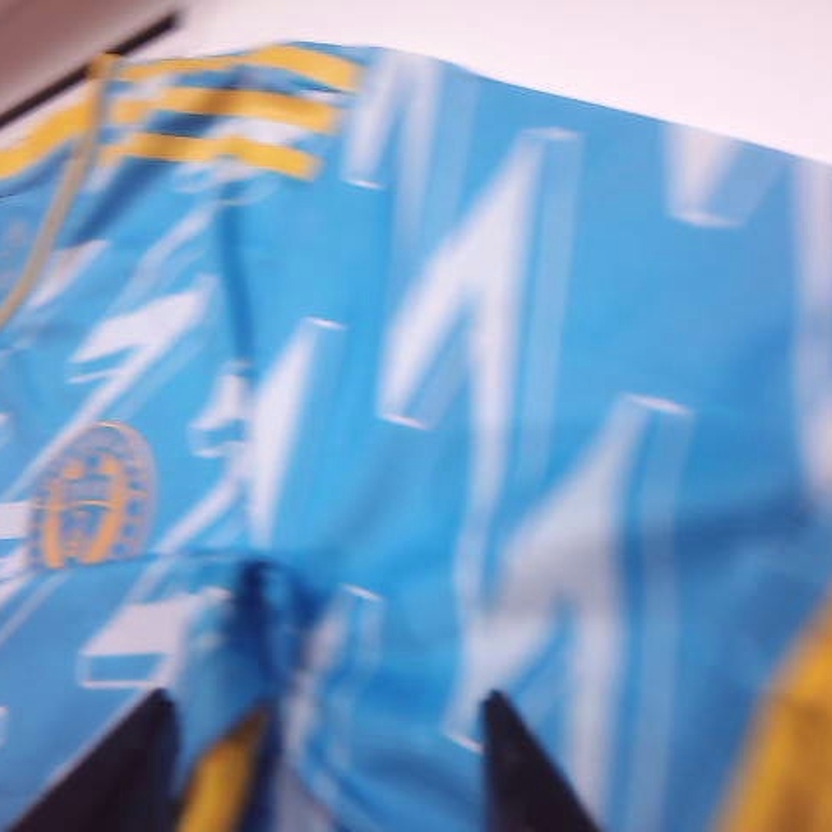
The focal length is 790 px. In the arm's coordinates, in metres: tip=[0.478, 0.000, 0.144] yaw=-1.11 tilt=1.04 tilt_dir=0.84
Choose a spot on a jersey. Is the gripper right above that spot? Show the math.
Jersey: pixel (536, 347)
Spot straight below the gripper: (622, 733)
Gap right in the picture ≈ -0.015 m
Gap up in the picture ≈ 0.099 m
Picture right, in the arm's axes = (cos(yaw), sin(yaw)) = (cos(-1.11), sin(-1.11)) = (0.445, -0.896)
Picture up, in the arm's axes = (-sin(yaw), cos(yaw)) = (0.896, 0.445)
Move = gap right × picture right + gap up × picture up = -0.015 × (0.445, -0.896) + 0.099 × (0.896, 0.445) = (0.082, 0.057) m
New position = tip + move = (0.478, 0.000) + (0.082, 0.057) = (0.560, 0.057) m
Distance to move = √(0.082² + 0.057²) = 0.100 m
Lined up (within 0.02 m)? 0.100 ≥ 0.02, so no
